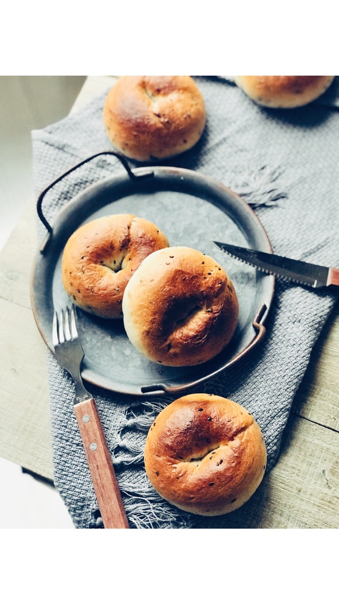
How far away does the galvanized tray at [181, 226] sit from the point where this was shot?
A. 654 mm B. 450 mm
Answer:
A. 654 mm
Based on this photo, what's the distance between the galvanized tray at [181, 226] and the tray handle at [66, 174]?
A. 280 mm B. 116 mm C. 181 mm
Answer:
B. 116 mm
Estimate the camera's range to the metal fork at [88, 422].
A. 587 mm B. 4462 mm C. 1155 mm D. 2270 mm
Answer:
A. 587 mm
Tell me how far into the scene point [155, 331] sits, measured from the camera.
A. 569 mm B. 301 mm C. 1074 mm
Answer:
A. 569 mm
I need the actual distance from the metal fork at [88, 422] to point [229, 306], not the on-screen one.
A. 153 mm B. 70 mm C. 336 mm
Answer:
A. 153 mm
